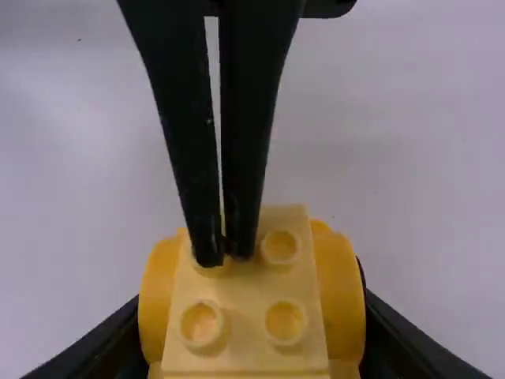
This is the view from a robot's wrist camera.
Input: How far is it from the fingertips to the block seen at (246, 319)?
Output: Roughly 3.0 cm
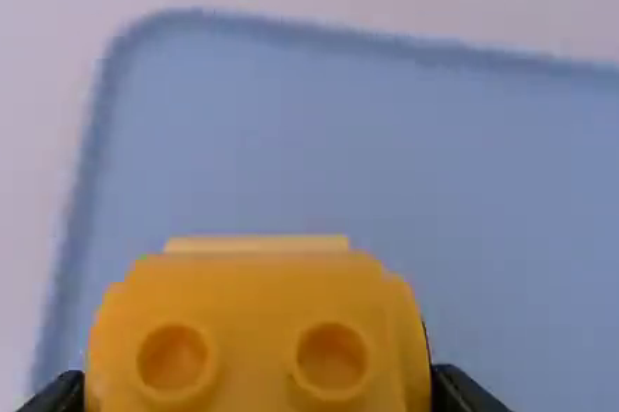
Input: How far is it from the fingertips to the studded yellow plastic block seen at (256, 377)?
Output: Roughly 2.9 cm
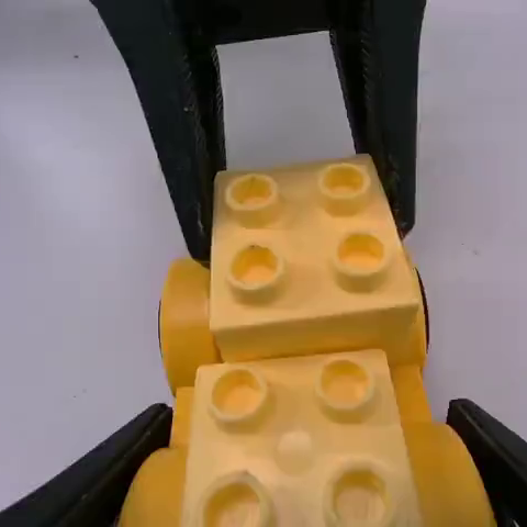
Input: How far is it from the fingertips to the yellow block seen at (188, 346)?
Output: Roughly 3.3 cm
